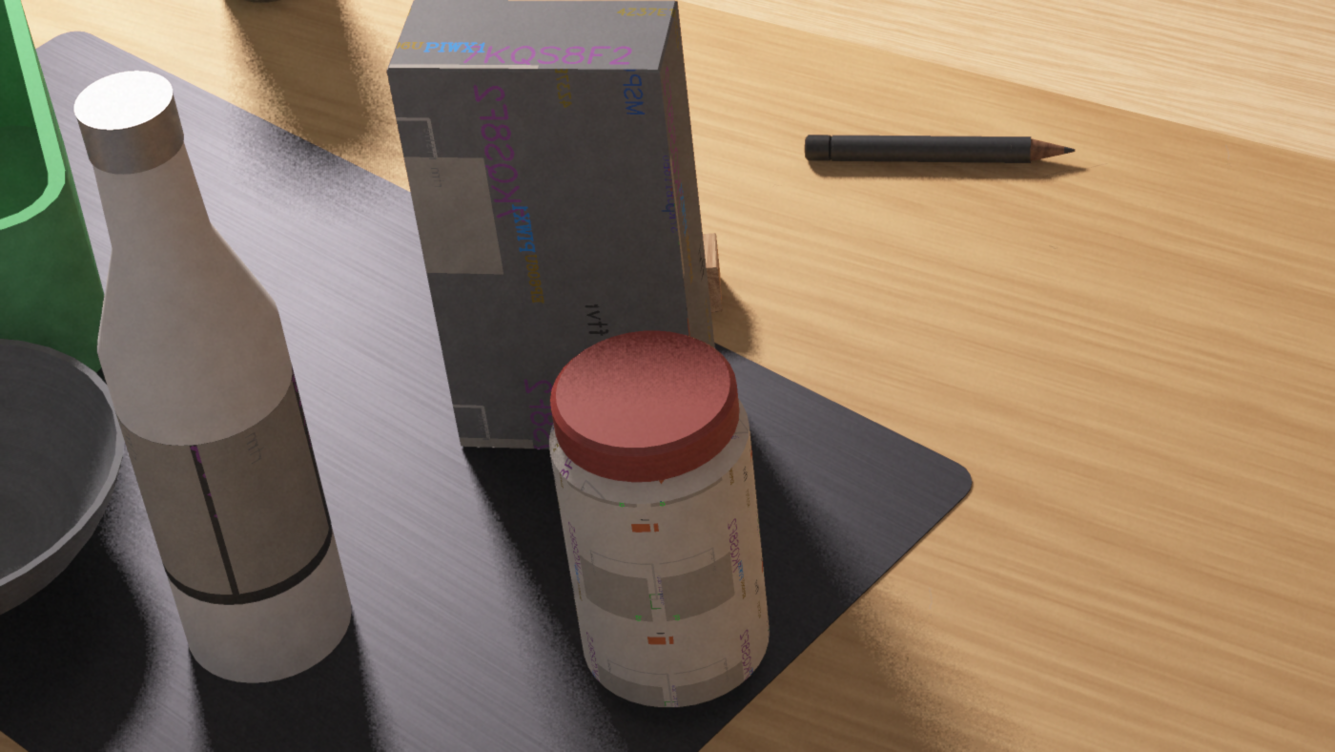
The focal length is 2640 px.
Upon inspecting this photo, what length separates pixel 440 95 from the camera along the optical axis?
0.902 metres

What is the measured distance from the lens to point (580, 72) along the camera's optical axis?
2.910 ft

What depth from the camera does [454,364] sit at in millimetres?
985

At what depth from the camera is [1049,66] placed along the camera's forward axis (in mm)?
2195

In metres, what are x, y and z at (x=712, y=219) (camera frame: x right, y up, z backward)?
(0.019, 0.066, -1.108)

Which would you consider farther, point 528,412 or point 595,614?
point 528,412

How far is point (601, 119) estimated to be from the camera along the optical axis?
0.899m

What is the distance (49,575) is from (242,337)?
0.151m

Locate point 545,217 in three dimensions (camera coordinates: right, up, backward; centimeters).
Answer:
(-4.3, 5.6, -93.1)

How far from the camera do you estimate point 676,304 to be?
950mm

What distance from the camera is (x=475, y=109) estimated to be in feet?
2.966

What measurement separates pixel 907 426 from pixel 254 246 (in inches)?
11.89

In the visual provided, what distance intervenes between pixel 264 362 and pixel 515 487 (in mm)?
166

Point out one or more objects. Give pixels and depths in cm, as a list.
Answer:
- box (546, 192): 92.4 cm
- bottle (208, 404): 84.6 cm

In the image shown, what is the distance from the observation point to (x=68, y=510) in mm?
996

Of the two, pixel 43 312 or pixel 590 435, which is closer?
pixel 590 435

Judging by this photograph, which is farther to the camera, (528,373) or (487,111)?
(528,373)

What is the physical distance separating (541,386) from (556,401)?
14.3cm
